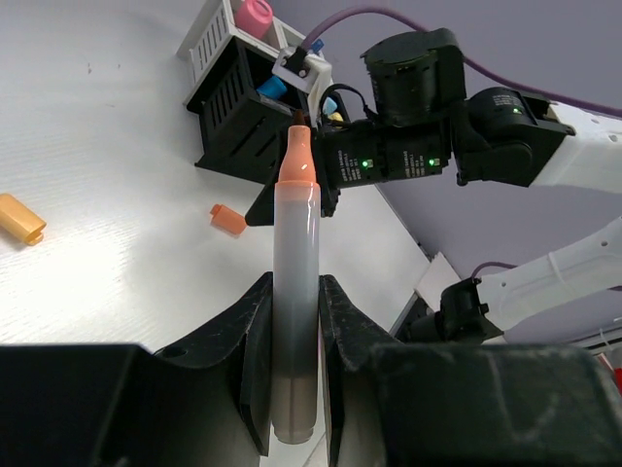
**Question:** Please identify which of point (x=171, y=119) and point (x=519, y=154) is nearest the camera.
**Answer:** Point (x=519, y=154).

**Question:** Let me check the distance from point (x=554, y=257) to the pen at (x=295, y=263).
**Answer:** ~45.4 centimetres.

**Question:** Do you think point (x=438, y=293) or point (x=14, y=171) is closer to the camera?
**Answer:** Point (x=14, y=171).

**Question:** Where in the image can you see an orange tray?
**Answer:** Not found.

